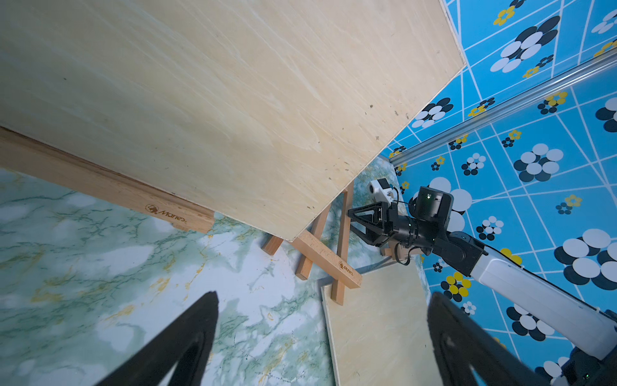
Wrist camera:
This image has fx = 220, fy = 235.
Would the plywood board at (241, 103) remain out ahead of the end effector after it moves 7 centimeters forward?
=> yes
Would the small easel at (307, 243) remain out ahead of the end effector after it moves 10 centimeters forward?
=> yes
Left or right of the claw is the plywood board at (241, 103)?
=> left
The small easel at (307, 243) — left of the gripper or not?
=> yes
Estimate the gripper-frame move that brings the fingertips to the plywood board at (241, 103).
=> left by 6.9 centimeters, then up by 5.9 centimeters, then forward by 13.8 centimeters
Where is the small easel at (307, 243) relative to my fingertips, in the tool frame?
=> left by 1.8 centimeters, then down by 14.9 centimeters, then forward by 20.3 centimeters
